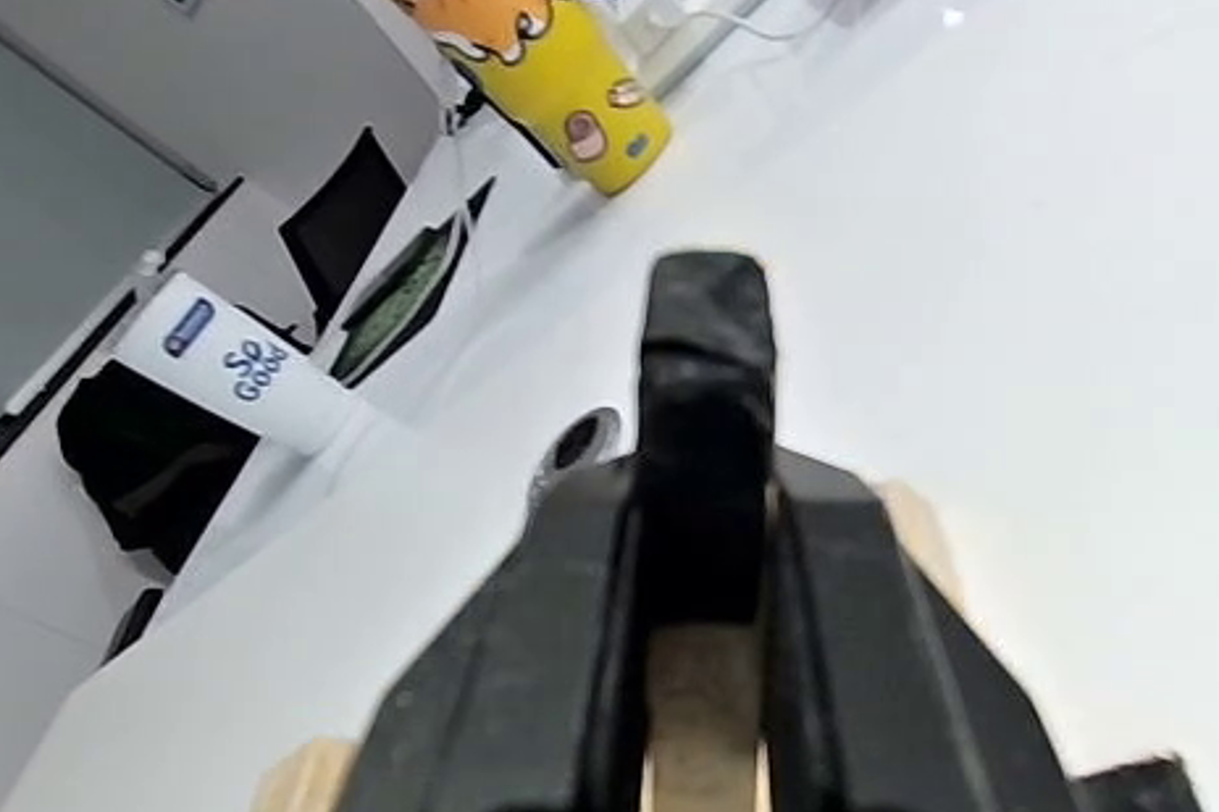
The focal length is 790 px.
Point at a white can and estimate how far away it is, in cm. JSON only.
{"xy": [193, 342], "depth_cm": 62.3}
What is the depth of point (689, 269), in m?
0.08
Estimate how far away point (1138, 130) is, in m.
0.22
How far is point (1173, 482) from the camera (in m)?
0.16
